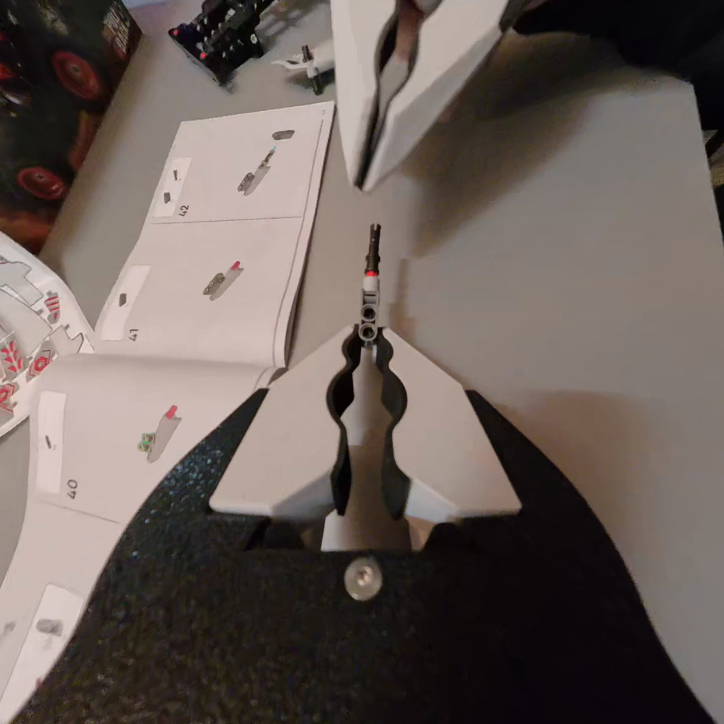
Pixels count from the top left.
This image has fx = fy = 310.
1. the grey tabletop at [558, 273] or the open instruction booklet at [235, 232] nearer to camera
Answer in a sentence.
Between the grey tabletop at [558, 273] and the open instruction booklet at [235, 232], the one that comes first in depth is the grey tabletop.
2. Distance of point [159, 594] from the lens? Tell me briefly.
The z-distance from the camera to point [159, 594] is 0.051m.
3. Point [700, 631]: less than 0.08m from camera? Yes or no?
no
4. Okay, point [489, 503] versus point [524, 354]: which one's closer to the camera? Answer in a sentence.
Point [489, 503] and point [524, 354] differ in depth, and the closer of them is point [489, 503].
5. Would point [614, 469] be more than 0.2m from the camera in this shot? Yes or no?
no
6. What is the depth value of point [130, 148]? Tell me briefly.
The depth at point [130, 148] is 0.254m.
